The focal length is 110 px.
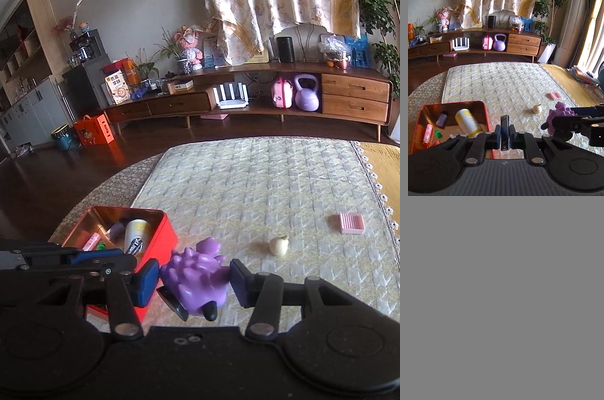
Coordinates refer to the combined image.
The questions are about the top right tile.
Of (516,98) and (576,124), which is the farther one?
(516,98)

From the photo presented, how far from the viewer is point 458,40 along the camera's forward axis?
4.841ft

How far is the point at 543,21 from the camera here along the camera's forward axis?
1461 mm

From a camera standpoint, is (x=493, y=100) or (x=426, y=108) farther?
(x=493, y=100)

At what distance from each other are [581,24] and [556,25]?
0.451 metres

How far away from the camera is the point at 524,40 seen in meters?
1.485

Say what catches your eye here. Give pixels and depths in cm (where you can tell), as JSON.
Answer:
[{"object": "red box", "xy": [484, 114], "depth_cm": 27.6}, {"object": "metal clip", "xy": [504, 122]}]

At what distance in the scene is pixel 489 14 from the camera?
128.8 cm

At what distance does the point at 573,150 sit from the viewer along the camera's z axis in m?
0.060

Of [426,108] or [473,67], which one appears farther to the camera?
[473,67]

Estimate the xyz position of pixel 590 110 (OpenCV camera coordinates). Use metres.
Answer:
(0.142, 0.019, 0.149)

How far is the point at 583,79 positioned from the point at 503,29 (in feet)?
4.564

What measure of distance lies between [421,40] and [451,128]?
6.354ft

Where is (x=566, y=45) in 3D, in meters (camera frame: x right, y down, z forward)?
(0.992, -0.857, 1.523)

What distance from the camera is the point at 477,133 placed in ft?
0.757

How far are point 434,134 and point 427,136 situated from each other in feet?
0.092

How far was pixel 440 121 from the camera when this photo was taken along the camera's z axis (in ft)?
0.885

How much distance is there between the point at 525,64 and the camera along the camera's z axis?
617 millimetres
